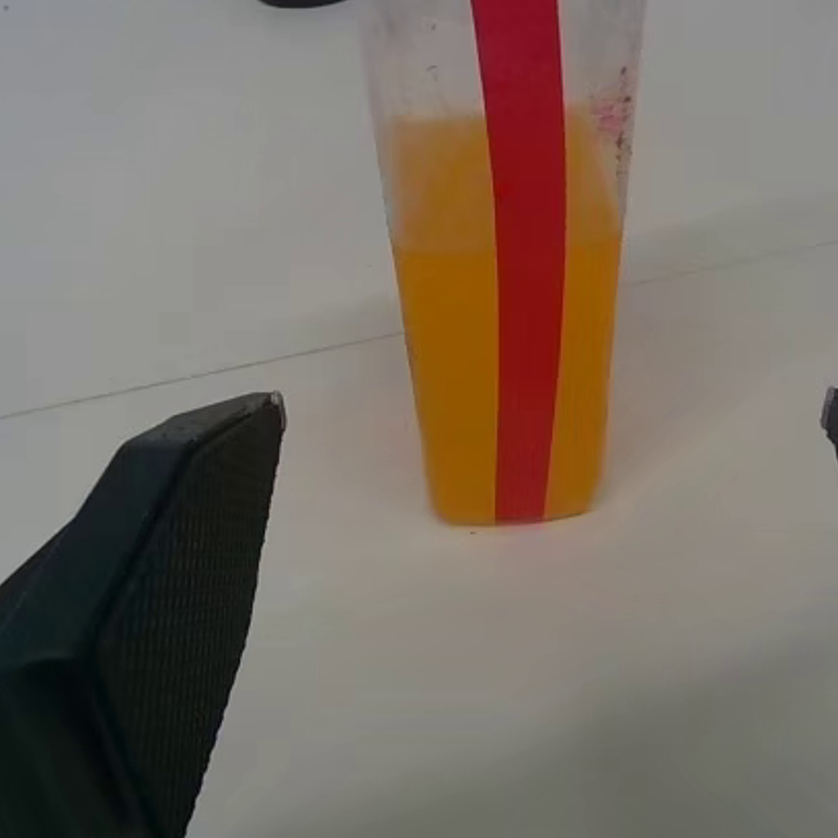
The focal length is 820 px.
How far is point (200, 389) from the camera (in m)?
0.228
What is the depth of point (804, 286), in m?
0.246
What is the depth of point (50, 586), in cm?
6.1
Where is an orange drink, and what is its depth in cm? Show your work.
Location: (446, 325)
Edge pixels: (385, 188), (625, 188)
Span in pixels = 625 − 385 = 240 px
Physical span ≈ 4.1 cm
Distance from the camera = focal length × physical span ÷ span in pixels = 820 × 4.1 ÷ 240 = 14.0 cm
